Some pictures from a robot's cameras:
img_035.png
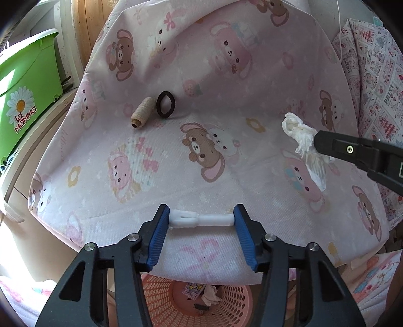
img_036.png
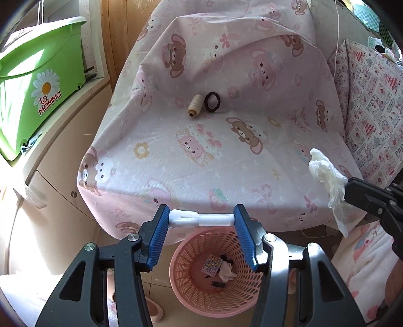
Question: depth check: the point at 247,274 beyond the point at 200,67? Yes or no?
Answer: yes

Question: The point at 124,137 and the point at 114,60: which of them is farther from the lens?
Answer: The point at 114,60 is more distant.

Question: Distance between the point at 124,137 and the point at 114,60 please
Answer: About 60 cm.

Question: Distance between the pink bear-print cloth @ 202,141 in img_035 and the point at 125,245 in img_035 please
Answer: 15 cm

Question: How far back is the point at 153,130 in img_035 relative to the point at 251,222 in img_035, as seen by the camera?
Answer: Close to 11 cm.

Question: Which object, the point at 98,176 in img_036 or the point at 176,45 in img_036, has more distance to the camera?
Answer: The point at 176,45 in img_036, it's more distant.

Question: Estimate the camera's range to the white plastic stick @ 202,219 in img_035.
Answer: Depth: 12 cm.

